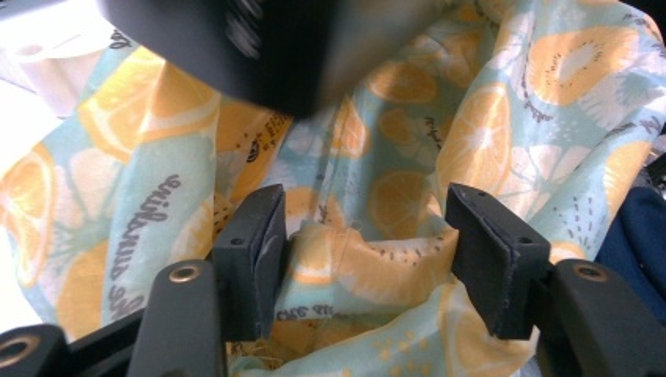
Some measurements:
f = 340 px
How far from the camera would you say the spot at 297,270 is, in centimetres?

8.8

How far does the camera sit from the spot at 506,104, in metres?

0.142

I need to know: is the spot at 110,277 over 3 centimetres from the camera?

Yes

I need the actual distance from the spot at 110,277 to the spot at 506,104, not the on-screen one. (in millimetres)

149

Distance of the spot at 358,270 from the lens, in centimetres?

8.9

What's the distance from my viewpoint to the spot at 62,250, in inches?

2.9

